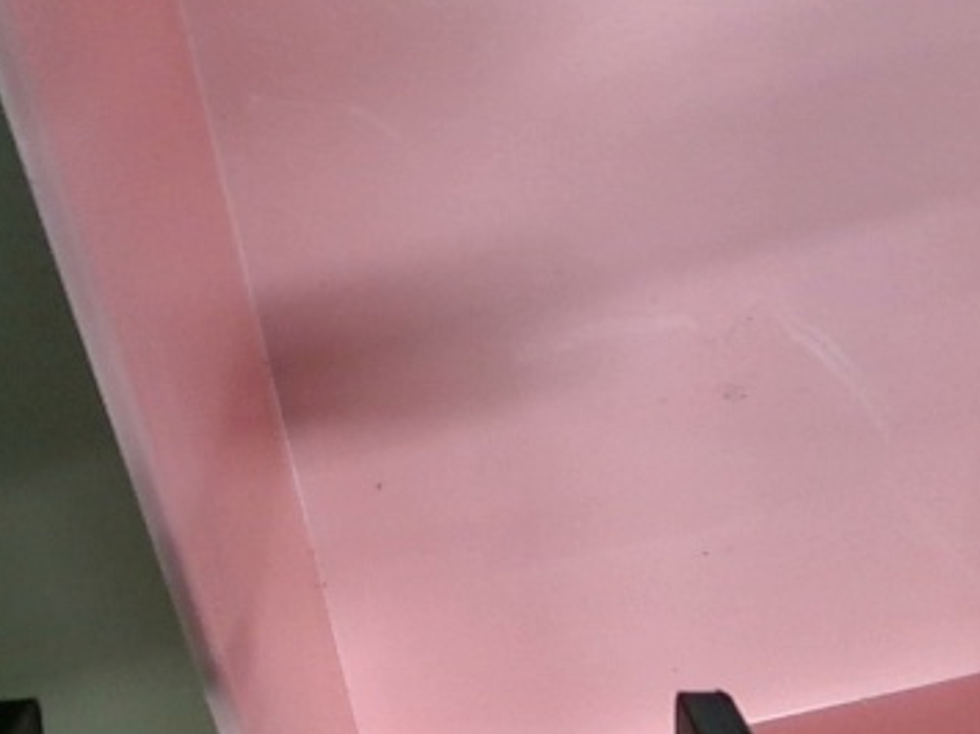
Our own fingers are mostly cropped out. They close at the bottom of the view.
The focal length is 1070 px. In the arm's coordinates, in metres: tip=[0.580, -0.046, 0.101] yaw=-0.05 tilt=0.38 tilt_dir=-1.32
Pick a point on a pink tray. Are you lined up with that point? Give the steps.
Pink tray: at (581, 103)
Going straight down, the gripper lands at: (328, 379)
Error right in the image ≈ 0.057 m
Error up in the image ≈ 0.064 m
Image right, in the arm's axes = (cos(yaw), sin(yaw)) = (cos(-0.05), sin(-0.05)) = (0.999, -0.050)
Image up, in the arm's axes = (-sin(yaw), cos(yaw)) = (0.050, 0.999)
Move = error right · image right + error up · image up = 0.057 · (0.999, -0.050) + 0.064 · (0.050, 0.999) = (0.060, 0.061) m
Target = tip + move = (0.580, -0.046) + (0.060, 0.061) = (0.640, 0.015) m
Length of the move = √(0.060² + 0.061²) = 0.086 m
Lined up (within 0.02 m)? 0.086 ≥ 0.02, so no
